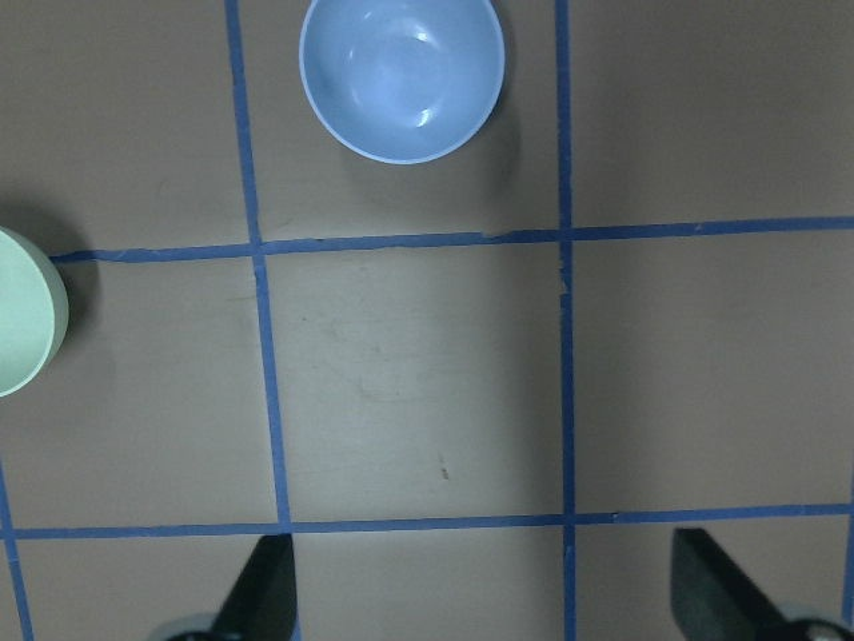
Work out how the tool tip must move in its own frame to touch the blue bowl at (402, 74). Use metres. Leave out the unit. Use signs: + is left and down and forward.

[0.036, -0.205, 0.316]

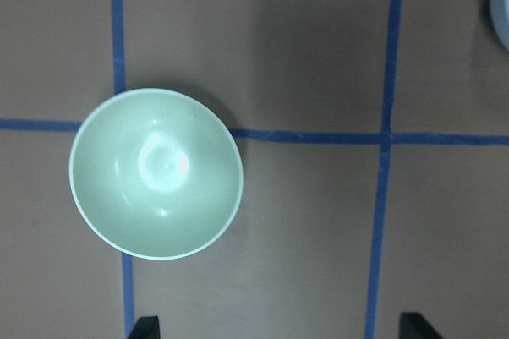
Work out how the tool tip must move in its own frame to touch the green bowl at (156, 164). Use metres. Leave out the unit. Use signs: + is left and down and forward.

[0.095, -0.052, 0.198]

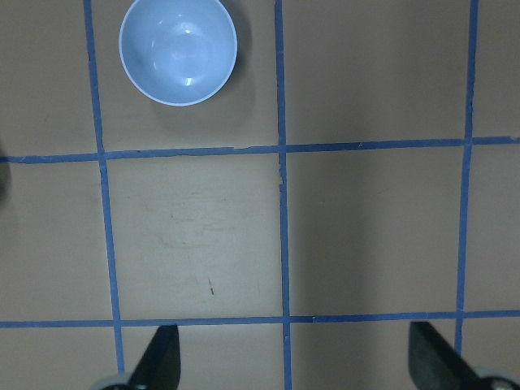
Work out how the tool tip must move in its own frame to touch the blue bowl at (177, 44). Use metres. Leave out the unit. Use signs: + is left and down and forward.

[0.121, -0.211, 0.336]

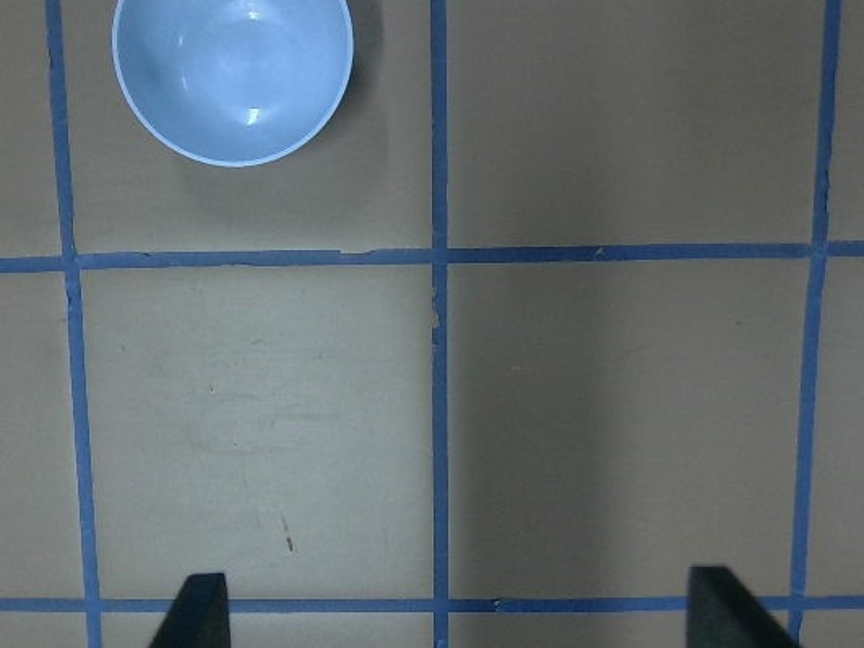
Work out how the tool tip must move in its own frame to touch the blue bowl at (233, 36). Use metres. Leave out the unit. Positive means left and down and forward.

[0.114, -0.194, 0.327]

